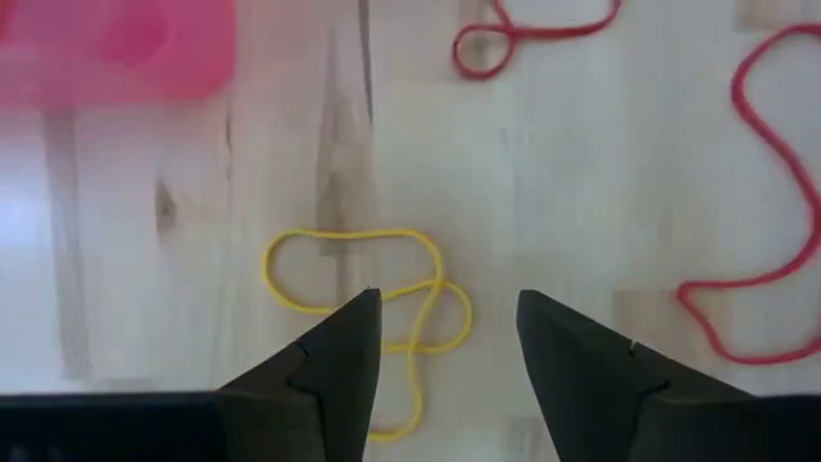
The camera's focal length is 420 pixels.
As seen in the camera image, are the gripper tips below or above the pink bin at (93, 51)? below
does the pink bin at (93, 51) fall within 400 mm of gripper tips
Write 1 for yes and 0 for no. 1
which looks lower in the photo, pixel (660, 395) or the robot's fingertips pixel (660, 395)
